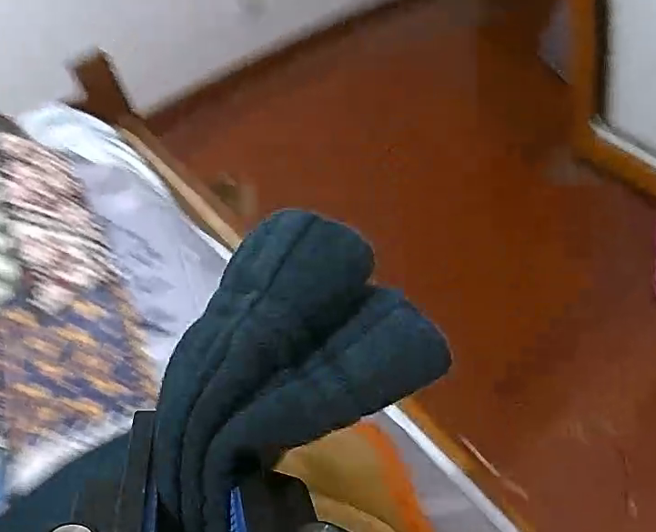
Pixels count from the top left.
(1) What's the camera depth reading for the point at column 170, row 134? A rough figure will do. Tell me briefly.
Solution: Roughly 1.6m from the viewpoint.
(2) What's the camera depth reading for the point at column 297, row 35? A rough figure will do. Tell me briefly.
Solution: Roughly 1.8m from the viewpoint.
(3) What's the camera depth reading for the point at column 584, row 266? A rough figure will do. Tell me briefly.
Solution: Roughly 1.0m from the viewpoint.
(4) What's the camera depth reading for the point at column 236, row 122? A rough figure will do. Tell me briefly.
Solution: Roughly 1.6m from the viewpoint.
